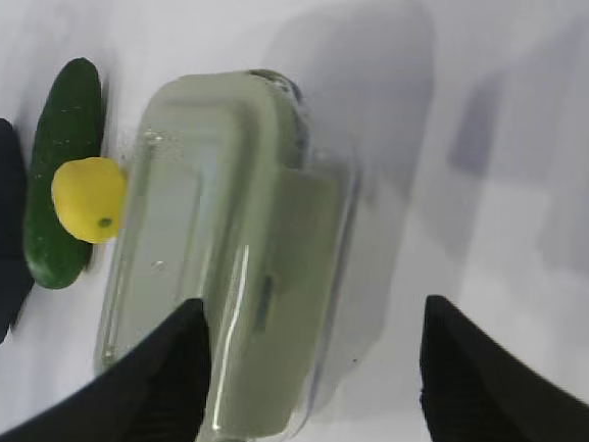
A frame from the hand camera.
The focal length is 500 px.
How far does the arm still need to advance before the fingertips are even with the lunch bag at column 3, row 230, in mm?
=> about 304 mm
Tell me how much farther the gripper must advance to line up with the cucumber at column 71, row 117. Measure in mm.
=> about 271 mm
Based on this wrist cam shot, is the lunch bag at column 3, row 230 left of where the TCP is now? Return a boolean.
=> true
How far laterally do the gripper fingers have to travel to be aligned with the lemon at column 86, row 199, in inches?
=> left 5.2 in
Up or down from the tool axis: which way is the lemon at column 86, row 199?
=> down
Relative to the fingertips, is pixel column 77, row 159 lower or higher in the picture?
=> higher
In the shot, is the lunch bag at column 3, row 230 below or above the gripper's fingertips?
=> above
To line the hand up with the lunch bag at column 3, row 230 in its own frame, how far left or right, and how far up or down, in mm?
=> left 261 mm, down 110 mm
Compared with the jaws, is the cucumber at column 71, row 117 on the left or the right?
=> left
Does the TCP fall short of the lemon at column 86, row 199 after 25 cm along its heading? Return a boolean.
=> false
